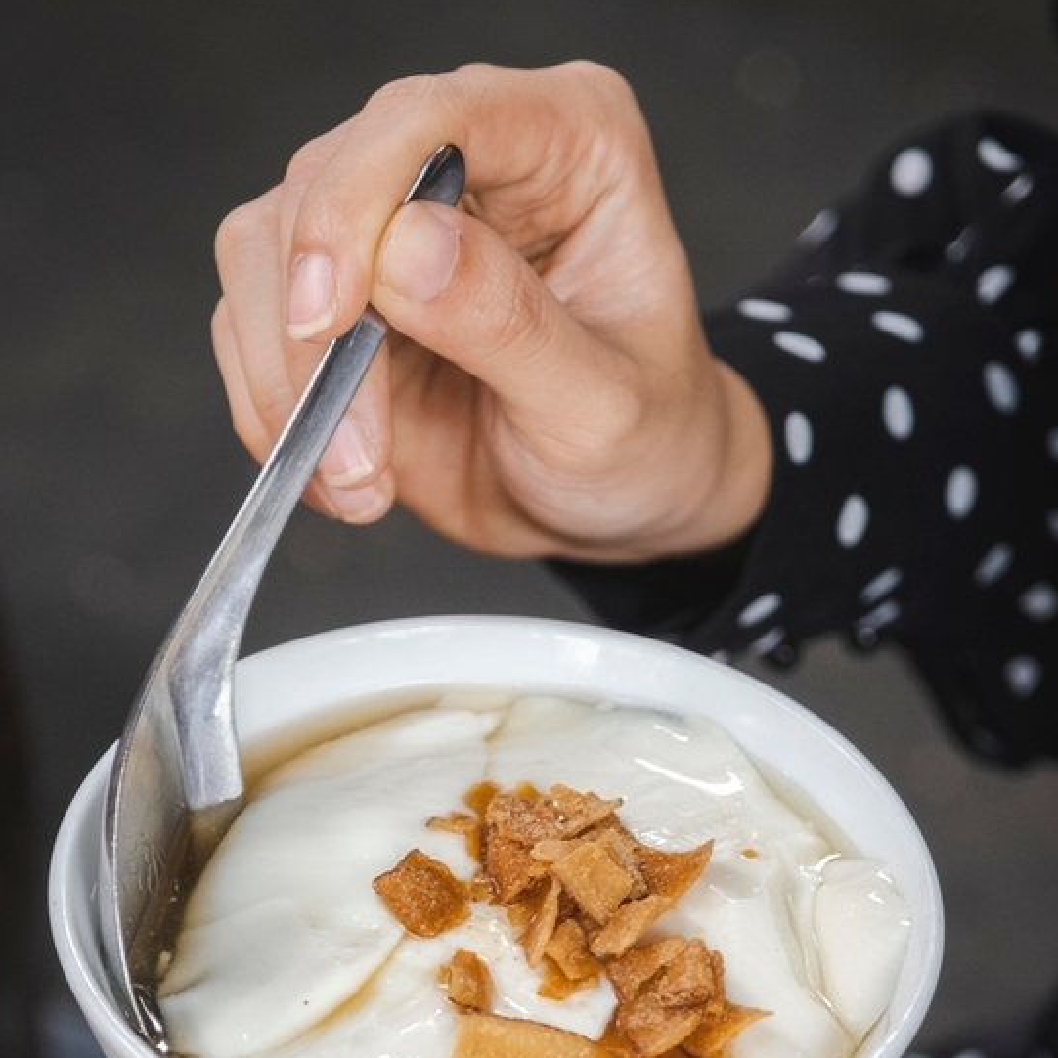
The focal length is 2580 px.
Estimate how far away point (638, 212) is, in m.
0.46
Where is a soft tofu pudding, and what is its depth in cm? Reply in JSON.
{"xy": [530, 941], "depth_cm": 38.3}
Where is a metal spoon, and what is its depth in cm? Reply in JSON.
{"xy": [202, 683], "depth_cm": 41.3}
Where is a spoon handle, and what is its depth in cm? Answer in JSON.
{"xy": [259, 536], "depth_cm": 40.2}
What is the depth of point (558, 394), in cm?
43.7
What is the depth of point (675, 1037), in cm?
36.6
